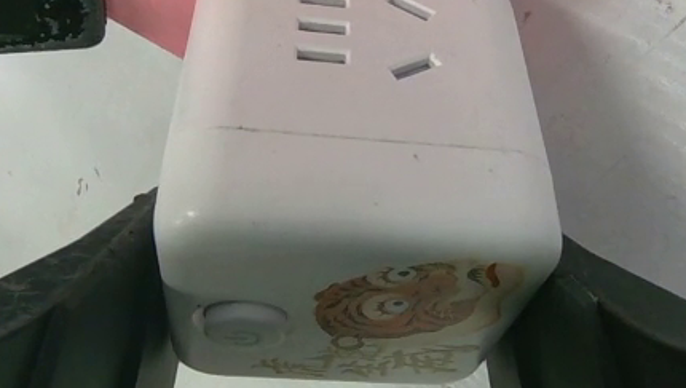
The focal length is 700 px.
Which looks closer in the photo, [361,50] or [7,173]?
[361,50]

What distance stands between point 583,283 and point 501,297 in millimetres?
13

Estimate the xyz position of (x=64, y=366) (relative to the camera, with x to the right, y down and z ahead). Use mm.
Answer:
(-33, 20, 84)

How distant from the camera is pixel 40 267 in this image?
101mm

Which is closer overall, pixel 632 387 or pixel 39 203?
pixel 632 387

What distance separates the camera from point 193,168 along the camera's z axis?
0.092 m

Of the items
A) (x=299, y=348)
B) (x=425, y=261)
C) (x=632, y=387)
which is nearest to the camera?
(x=632, y=387)

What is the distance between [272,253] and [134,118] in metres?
0.196

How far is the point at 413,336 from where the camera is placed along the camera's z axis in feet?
0.365

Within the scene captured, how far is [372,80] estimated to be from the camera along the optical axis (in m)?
0.102

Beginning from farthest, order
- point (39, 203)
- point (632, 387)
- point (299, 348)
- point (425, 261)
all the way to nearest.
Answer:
1. point (39, 203)
2. point (299, 348)
3. point (425, 261)
4. point (632, 387)

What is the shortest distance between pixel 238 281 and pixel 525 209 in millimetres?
40

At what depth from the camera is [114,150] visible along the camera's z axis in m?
0.282

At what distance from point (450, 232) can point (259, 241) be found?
25 millimetres

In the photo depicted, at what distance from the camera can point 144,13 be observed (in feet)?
0.426

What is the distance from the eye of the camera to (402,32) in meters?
0.108

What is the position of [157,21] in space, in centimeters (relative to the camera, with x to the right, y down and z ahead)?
(-3.6, -3.3, 13.1)

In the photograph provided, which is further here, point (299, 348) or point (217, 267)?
point (299, 348)

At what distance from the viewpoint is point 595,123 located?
15.5 cm

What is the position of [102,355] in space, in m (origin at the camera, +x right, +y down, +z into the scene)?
(-0.033, 0.022, 0.097)

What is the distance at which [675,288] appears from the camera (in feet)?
0.495

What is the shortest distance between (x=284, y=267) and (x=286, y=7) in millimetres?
42

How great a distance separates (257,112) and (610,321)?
0.052 m
